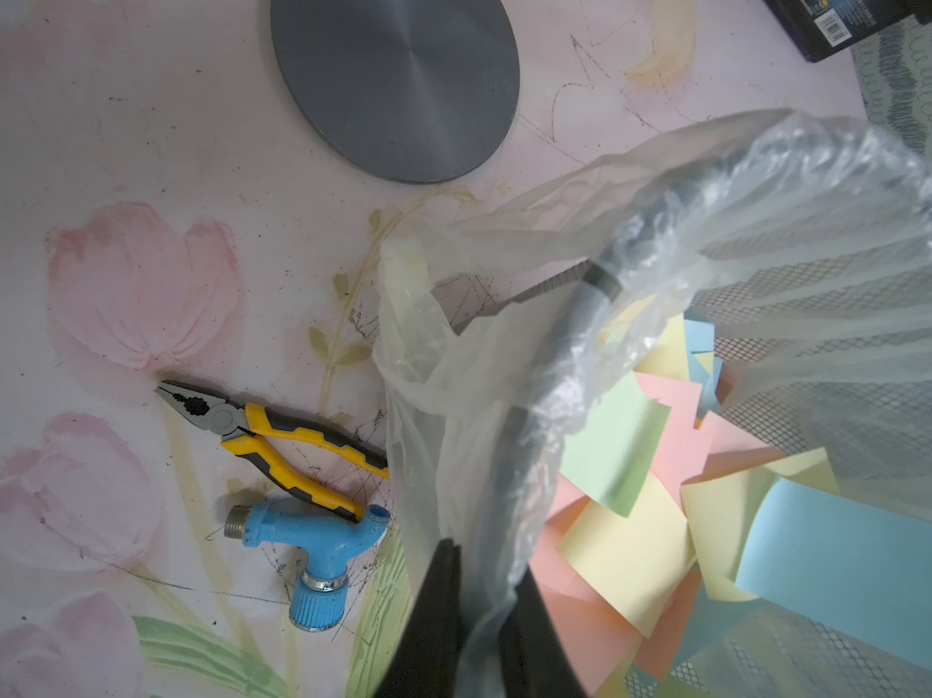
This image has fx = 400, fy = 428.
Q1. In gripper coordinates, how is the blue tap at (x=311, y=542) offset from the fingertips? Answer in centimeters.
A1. 12.0 cm left, 16.4 cm down, 13.0 cm forward

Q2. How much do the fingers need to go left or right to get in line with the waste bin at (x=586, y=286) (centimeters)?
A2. 2.3 cm right

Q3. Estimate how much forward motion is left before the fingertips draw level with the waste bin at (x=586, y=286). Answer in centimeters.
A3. ~1.6 cm

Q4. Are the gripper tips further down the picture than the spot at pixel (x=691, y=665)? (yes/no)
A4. no

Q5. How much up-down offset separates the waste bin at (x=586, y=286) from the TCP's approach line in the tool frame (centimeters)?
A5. 5.9 cm up

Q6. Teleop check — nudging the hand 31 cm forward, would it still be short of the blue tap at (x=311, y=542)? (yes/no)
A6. no

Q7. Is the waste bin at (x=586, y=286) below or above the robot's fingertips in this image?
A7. above

